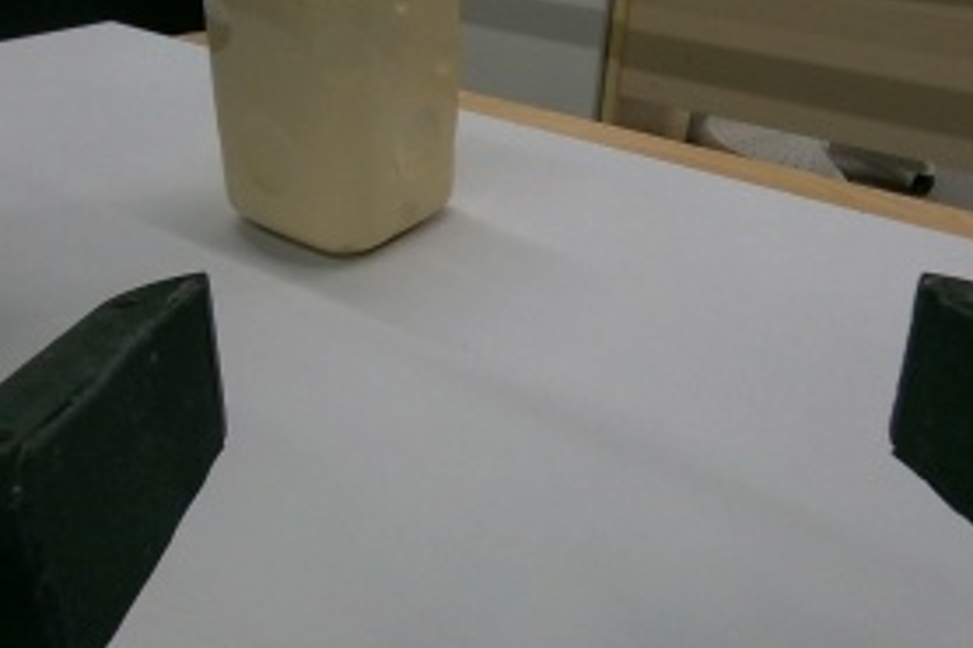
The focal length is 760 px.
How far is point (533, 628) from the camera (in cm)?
17.2
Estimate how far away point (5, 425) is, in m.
0.062
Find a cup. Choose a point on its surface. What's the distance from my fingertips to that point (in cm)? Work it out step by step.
Where the fingertips would meet: pixel (548, 303), depth ≈ 11.2 cm
Cup: pixel (334, 19), depth ≈ 26.2 cm
Forward = object depth - fingertip depth = 26.2 - 11.2 = 15.0 cm
Right of the fingertips ≈ -6.2 cm
Down from the fingertips ≈ -8.9 cm
Straight-line distance = √(forward² + right² + down²) = √(15.0² + (-6.2)² + (-8.9)²) = 18.5 cm
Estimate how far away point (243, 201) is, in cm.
32.5
